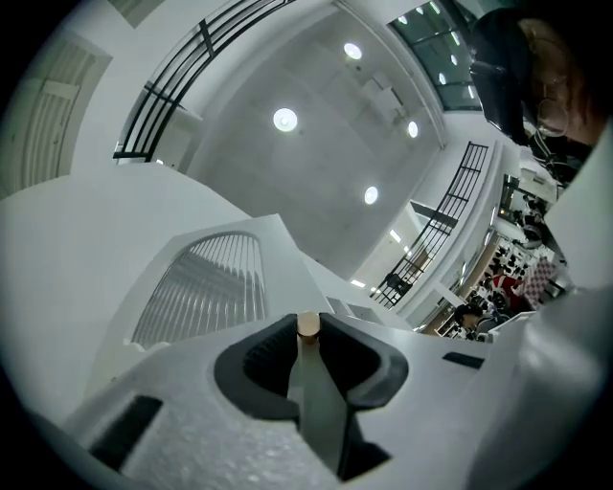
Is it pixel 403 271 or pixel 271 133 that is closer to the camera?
pixel 271 133

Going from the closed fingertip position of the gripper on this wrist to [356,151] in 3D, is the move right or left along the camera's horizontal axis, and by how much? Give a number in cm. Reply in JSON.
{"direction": "right", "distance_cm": 167.6}

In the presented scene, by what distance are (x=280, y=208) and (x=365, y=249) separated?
397.6 centimetres

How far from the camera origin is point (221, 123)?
2.462 metres

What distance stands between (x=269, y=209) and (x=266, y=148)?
6.122 ft

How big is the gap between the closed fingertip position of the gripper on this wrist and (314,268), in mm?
1486

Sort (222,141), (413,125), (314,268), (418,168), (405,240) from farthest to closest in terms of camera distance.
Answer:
(405,240), (418,168), (413,125), (222,141), (314,268)

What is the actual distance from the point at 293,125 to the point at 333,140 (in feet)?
5.631

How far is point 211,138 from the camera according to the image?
97.92 inches

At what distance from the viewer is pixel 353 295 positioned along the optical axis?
160.8 cm

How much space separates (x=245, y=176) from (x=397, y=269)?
5.830m

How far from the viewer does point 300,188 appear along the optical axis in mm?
4522

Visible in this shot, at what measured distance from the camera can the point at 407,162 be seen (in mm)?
4590

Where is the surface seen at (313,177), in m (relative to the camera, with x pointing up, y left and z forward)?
(2.182, -0.220, 4.440)

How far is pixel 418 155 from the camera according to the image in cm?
444.2

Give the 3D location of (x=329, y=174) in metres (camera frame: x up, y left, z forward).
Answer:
(2.330, -0.734, 4.502)

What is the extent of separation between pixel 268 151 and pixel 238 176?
115.3cm

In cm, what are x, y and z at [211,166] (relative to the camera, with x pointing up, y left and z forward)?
(223.1, 271.0, 336.4)

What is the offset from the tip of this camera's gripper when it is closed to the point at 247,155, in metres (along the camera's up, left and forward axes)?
(2.594, 1.694, 3.457)

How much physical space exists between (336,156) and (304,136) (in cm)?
122.6

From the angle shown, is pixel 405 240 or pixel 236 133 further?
pixel 405 240

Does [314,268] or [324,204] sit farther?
[324,204]

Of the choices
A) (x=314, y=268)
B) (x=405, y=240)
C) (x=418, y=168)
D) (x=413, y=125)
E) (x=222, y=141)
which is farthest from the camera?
(x=405, y=240)

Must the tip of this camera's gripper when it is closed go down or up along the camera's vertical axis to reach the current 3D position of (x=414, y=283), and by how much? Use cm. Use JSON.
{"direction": "down", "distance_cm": 117.4}

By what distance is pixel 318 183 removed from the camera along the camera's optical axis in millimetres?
4581

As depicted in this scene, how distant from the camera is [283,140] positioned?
11.896 feet

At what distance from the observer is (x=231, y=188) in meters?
3.914
